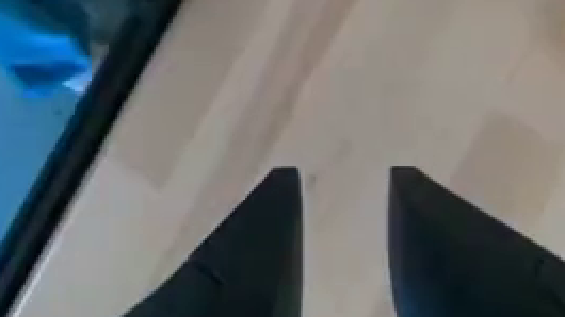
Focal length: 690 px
Say the depth of point (361, 213). Answer: 380 mm
Say the depth of point (265, 120). Answer: 398 mm
Say the depth of point (97, 156). Answer: 432 mm
Say the depth of point (376, 254). Answer: 377 mm
Say the depth of point (455, 260). Answer: 80 mm
Say the depth of point (75, 279). Answer: 431 mm
How far is point (350, 139) from where the picture was taken? Answer: 383 mm
